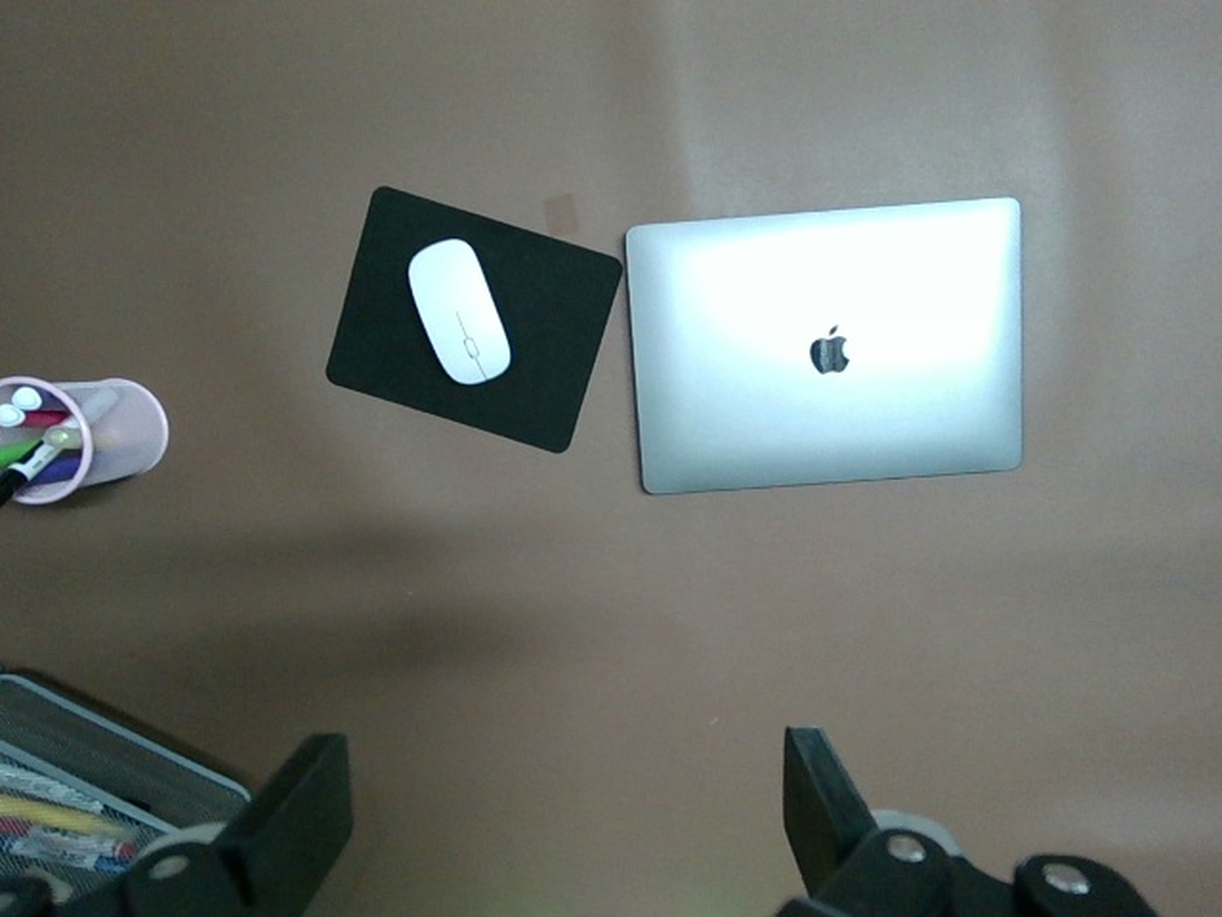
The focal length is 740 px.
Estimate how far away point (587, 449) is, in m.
0.60
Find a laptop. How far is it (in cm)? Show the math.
Pixel: (842, 344)
Edges: (635, 360), (1020, 333)
Apparent span = √((1020 - 635)² + (360 - 333)²) = 386 px
Physical span ≈ 30.1 cm
Distance from the camera = focal length × physical span / apparent span = 740 × 30.1 / 386 = 57.7 cm
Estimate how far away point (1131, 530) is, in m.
0.60
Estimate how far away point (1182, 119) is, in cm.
55.5
